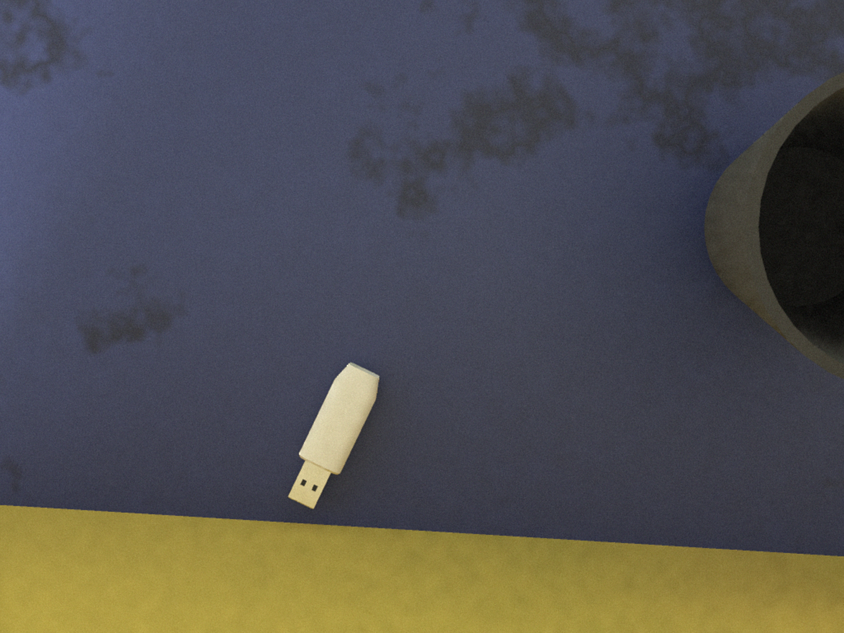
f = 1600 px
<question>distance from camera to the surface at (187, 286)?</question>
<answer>18.1 in</answer>
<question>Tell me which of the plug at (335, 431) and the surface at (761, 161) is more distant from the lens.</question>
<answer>the plug at (335, 431)</answer>
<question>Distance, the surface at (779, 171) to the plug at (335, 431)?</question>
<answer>5.8 in</answer>
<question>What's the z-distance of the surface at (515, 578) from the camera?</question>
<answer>16.0 in</answer>
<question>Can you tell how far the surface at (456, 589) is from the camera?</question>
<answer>15.4 in</answer>
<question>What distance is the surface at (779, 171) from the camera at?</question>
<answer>17.9 in</answer>
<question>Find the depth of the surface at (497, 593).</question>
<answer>15.3 in</answer>
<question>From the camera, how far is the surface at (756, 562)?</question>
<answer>17.6 in</answer>
